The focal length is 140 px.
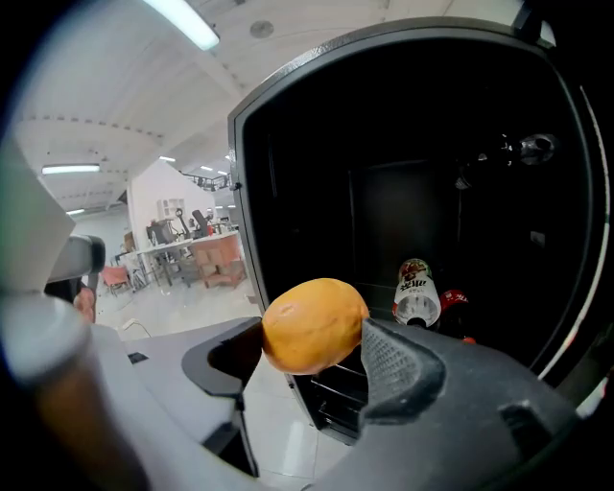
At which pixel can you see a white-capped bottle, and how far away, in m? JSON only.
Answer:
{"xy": [416, 293], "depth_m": 0.194}

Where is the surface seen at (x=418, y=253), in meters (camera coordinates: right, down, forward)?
(0.286, 0.014, 0.328)

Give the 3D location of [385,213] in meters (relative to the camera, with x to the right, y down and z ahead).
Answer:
(0.200, -0.092, 0.353)

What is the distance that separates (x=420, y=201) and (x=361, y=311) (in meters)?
0.341

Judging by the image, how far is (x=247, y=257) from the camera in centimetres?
19.4

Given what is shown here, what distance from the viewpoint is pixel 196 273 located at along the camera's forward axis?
7.787 ft

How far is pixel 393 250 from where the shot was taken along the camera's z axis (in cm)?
36.5

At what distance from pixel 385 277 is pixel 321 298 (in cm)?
36.2

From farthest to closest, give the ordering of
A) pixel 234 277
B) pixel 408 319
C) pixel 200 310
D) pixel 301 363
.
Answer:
pixel 234 277 → pixel 200 310 → pixel 408 319 → pixel 301 363

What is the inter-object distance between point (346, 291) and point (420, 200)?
340 mm

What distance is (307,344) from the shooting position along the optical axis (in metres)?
0.094

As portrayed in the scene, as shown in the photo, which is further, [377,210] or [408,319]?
[377,210]

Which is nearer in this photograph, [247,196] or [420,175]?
[247,196]

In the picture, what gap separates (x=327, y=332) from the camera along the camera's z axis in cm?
9.7

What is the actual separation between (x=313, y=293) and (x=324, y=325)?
0.081ft

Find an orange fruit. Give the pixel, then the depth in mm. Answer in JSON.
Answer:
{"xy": [314, 324], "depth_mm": 97}

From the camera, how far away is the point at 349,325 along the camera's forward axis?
0.333 ft

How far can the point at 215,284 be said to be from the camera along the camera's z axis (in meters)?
2.222

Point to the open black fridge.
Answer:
(287, 173)

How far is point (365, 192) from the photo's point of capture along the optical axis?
0.367 meters
